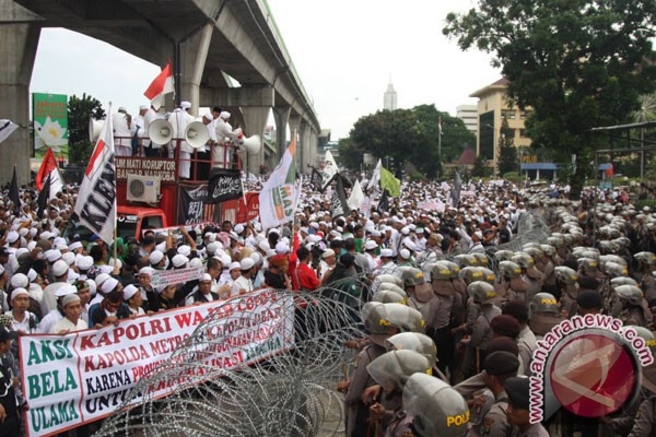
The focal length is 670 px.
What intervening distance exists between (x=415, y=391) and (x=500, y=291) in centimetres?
563

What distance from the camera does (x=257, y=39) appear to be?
126ft

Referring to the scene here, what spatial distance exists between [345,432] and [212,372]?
1.52 meters

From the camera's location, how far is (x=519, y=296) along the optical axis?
8438 mm

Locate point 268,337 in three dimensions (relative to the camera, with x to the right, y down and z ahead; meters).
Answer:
(-0.55, 1.11, 6.25)

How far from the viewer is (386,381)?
4.15 meters

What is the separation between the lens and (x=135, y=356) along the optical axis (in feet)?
20.9

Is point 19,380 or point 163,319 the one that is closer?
point 19,380

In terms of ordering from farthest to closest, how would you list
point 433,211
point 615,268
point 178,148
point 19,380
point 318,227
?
point 433,211 → point 318,227 → point 178,148 → point 615,268 → point 19,380

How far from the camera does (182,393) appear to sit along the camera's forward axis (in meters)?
7.00

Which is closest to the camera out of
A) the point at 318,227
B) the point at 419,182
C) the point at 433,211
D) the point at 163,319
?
the point at 163,319

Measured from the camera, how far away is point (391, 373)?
4129 millimetres

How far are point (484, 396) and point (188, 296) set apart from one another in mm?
4614

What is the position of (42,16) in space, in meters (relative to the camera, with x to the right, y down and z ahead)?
(-12.63, -8.95, 29.84)

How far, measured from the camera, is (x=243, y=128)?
181 ft

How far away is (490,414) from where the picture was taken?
4023 mm

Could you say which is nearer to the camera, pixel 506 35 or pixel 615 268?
pixel 615 268

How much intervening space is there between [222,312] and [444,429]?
3.85 meters

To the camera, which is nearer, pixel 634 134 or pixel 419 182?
pixel 634 134

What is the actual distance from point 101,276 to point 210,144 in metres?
7.64

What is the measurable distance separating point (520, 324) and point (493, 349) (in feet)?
3.97

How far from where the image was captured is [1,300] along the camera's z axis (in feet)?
24.4

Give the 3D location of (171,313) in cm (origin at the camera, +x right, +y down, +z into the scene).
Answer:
(-160, 97, 689)
